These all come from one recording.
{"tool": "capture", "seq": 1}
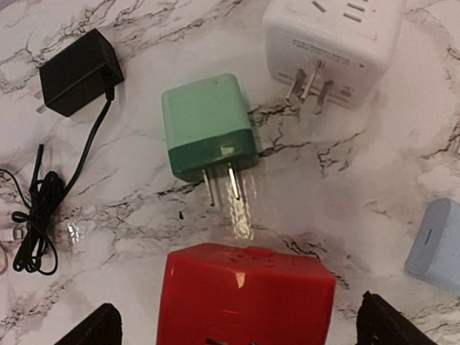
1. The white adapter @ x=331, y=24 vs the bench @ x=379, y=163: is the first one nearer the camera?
yes
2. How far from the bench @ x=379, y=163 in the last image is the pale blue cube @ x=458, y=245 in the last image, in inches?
around 2.4 inches
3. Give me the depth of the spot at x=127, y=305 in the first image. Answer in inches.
around 6.2 inches
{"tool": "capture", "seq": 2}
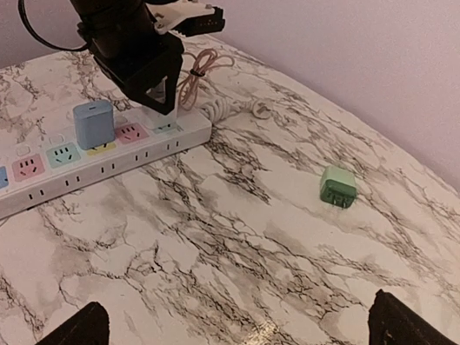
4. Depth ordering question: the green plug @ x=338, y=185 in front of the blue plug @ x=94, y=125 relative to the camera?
no
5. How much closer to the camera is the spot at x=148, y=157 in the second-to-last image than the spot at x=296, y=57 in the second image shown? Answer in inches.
17.3 inches
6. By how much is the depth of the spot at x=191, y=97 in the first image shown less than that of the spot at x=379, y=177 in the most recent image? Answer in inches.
10.7 inches
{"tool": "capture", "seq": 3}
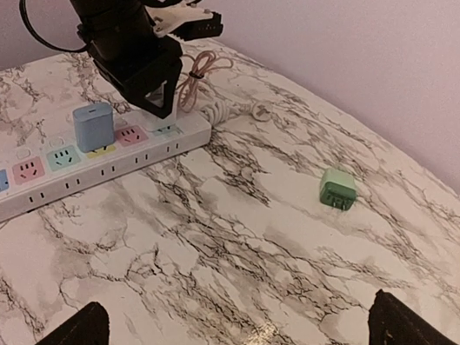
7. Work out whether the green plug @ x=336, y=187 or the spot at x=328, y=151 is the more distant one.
the spot at x=328, y=151
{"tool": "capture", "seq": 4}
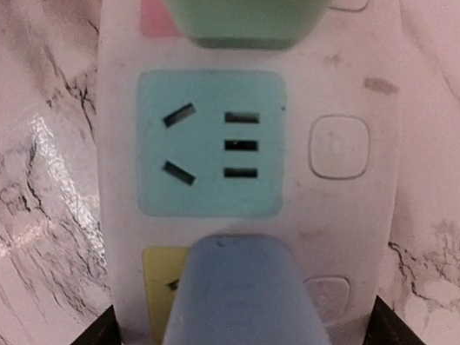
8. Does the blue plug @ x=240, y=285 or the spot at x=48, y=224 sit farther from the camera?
the spot at x=48, y=224
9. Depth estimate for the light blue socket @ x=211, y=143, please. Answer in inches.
around 2.6 inches
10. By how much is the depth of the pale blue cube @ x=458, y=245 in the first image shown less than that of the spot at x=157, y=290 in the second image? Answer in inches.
5.0 inches
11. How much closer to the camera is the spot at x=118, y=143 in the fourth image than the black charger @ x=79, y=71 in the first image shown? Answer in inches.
3.6 inches
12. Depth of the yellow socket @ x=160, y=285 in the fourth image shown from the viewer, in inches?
around 2.8 inches
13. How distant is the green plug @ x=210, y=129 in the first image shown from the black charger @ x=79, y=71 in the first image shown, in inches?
around 3.7 inches
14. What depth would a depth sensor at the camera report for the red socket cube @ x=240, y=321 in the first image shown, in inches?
around 3.5 inches
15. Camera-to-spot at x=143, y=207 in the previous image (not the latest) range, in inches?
around 11.9 inches
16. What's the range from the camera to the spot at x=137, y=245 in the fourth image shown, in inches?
around 2.7 inches
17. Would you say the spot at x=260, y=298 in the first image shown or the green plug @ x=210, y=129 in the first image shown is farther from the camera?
the green plug @ x=210, y=129 in the first image shown
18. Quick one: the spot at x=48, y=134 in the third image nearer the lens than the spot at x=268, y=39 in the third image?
yes
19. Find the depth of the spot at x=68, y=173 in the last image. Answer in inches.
around 3.9 inches
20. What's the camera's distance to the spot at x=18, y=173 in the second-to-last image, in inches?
around 10.2 inches
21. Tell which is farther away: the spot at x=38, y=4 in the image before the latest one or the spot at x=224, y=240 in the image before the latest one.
the spot at x=38, y=4 in the image before the latest one
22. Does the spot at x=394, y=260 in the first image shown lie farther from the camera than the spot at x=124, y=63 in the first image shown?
no
